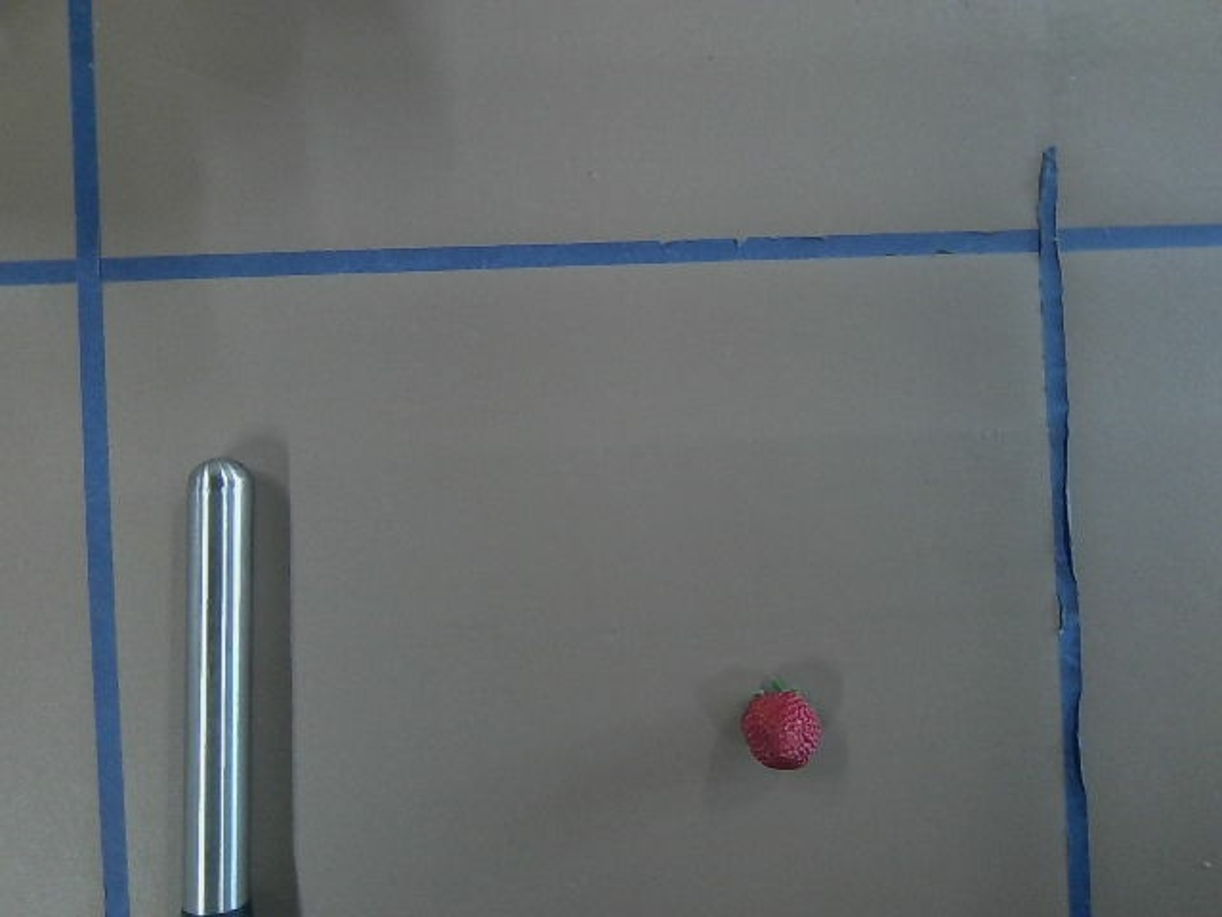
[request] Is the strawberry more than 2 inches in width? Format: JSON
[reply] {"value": false}
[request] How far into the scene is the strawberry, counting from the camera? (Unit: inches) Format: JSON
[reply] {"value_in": 13.4}
